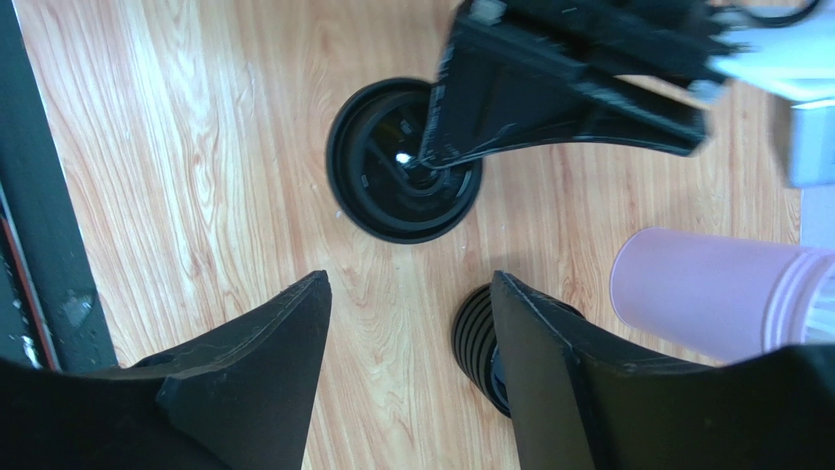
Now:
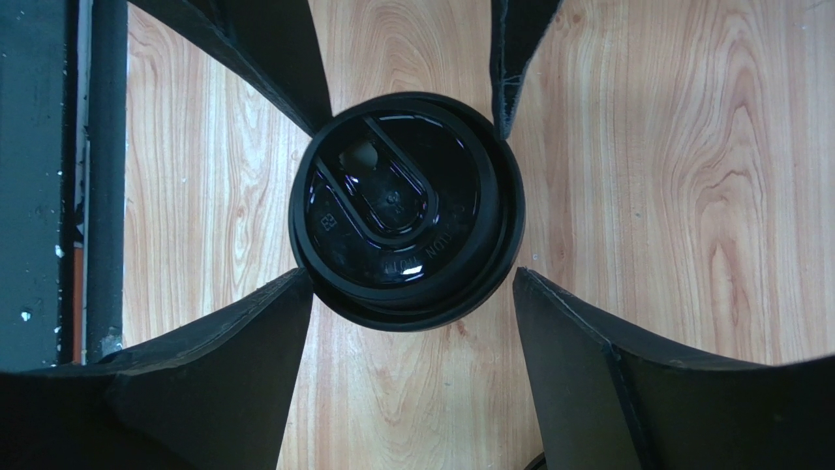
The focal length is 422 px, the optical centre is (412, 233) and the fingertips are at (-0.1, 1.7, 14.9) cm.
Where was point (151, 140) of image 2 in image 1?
[75, 96]
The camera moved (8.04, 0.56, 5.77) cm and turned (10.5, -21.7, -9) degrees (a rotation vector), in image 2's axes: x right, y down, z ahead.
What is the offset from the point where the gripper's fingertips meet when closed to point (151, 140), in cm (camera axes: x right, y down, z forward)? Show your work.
In image 1: (75, 96)
Lens distortion: small
With the camera's turn undone = (75, 96) rotated by (-10.5, 21.7, 9) degrees = (305, 165)
Shift in x = 305 − 151 = 154 px
Pixels from centre = 305 − 412 = -107 px
Depth = (focal length × move right − pixels from centre × move ahead) ÷ shift = (422 × 8.04 − (-107) × 5.77) ÷ 154 = (3392.88 − (-617.39)) ÷ 154 = 4010.27 ÷ 154 = 26.0 cm
Right of the camera = (x − centre x) × depth ÷ focal length = (151 − 412) × 26.0 ÷ 422 = -16.1 cm
Down from the camera = (y − centre y) × depth ÷ focal length = (140 − 233) × 26.0 ÷ 422 = -5.7 cm
From the fingertips = (right, down, depth) − fingertips = (-16.1, -5.7, 26.0) − (-0.1, 1.7, 14.9) = (-16.0, -7.4, 11.1) cm
Between the fingers? no
